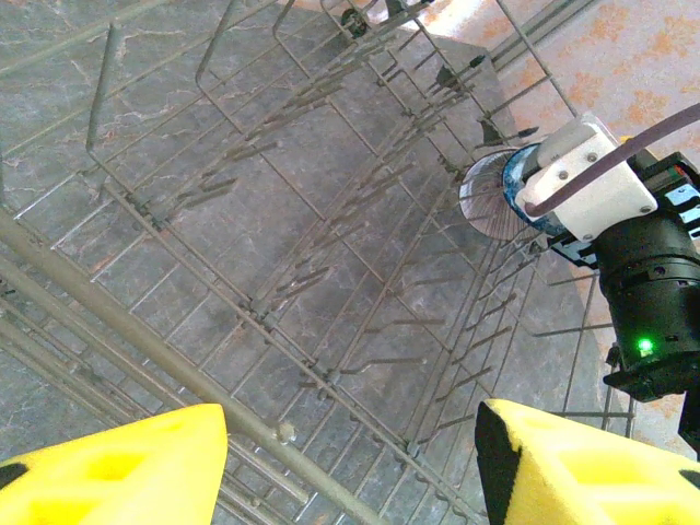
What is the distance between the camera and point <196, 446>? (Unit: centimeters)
7.9 cm.
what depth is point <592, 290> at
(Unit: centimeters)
67.3 cm.
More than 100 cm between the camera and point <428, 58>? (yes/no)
No.
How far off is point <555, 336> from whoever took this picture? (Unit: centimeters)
61.2 cm.
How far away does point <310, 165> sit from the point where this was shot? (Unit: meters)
0.445 m.
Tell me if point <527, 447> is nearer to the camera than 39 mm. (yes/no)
No.
